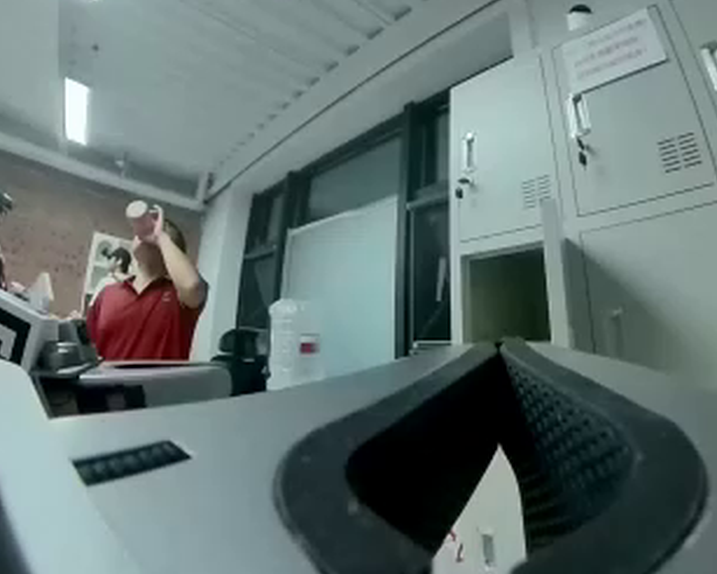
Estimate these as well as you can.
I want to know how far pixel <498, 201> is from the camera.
Looks like 71.1 centimeters.

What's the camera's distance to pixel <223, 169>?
That's 422.3 centimeters.

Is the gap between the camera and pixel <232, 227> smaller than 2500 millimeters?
No

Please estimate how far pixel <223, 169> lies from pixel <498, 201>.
Straight line: 416.9 centimeters.

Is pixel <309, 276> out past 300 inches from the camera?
No

